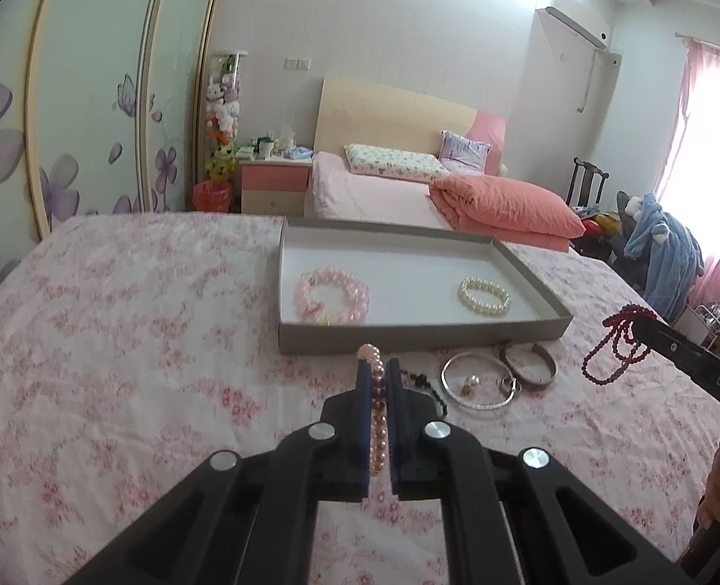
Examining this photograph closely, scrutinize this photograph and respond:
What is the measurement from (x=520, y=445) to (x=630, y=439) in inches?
5.82

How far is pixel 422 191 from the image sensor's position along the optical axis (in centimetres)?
174.7

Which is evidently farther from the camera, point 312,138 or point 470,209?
point 312,138

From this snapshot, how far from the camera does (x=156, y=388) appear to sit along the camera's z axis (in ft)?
0.661

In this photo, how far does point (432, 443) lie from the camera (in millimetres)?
69

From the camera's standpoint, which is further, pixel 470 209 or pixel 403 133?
pixel 403 133

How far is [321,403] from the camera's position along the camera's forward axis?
22.5 cm

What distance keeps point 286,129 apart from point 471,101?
143.8 cm

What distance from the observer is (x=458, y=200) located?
140.6 cm

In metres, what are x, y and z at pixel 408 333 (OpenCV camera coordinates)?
(0.041, 0.035, 0.267)

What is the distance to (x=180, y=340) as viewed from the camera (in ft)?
0.808

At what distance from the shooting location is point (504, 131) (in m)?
2.176

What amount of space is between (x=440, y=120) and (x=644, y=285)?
6.101ft

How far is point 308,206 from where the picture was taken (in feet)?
5.788

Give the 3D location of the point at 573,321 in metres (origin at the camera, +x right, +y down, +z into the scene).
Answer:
(0.296, 0.041, 0.371)

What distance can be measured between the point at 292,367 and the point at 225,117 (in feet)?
6.711

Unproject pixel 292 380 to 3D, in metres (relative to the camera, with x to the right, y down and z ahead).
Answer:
(-0.053, 0.068, 0.238)

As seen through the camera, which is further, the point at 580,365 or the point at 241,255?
the point at 241,255

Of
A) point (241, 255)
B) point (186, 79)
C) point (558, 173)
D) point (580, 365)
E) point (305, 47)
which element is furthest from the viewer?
point (558, 173)

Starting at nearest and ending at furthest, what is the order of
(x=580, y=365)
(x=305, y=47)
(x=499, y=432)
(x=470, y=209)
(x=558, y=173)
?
(x=499, y=432) → (x=580, y=365) → (x=470, y=209) → (x=305, y=47) → (x=558, y=173)

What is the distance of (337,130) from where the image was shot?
2.018m

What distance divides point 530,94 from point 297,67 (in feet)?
6.297

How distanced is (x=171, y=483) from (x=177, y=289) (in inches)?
8.19
